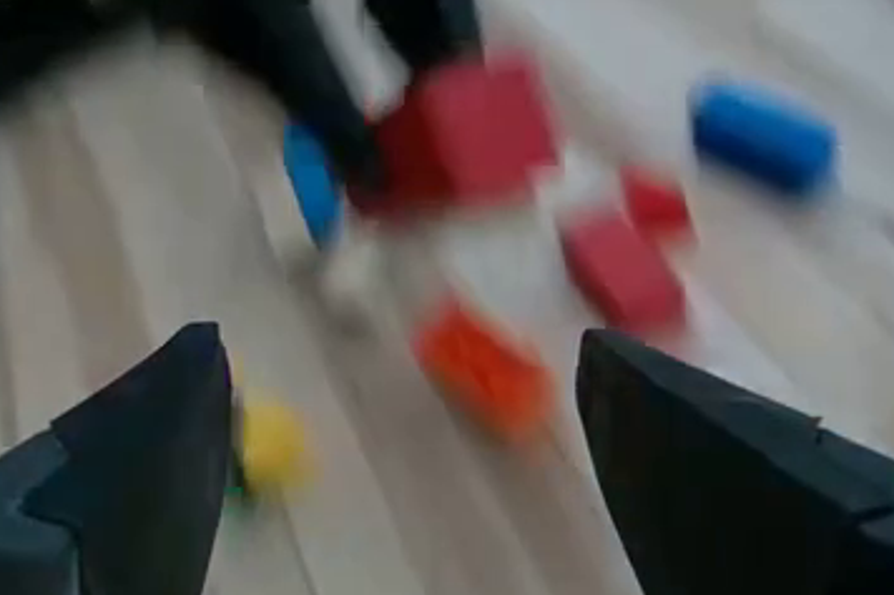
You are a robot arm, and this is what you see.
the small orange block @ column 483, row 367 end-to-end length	67 mm
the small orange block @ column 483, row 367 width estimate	37 mm
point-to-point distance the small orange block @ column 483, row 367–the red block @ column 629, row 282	74 mm
